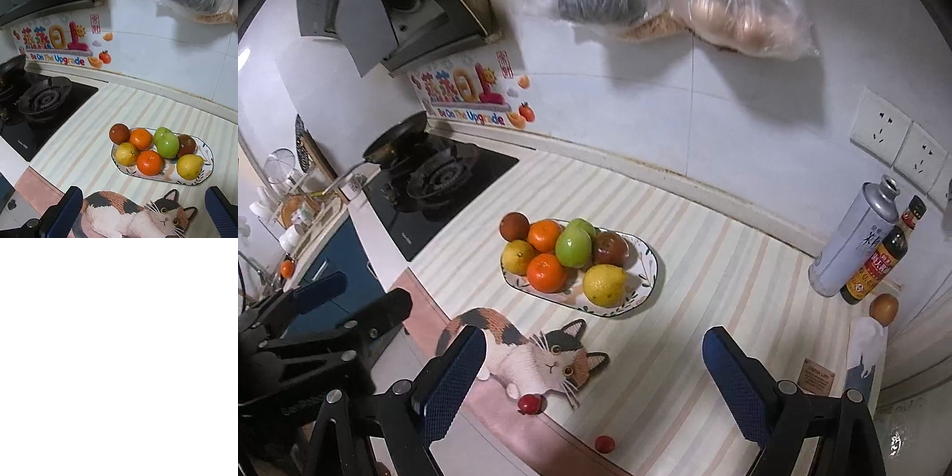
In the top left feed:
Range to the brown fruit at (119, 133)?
About 16.7 inches from the camera.

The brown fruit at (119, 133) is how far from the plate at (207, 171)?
roughly 9.8 inches

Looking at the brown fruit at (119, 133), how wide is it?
My estimate is 2.1 inches.

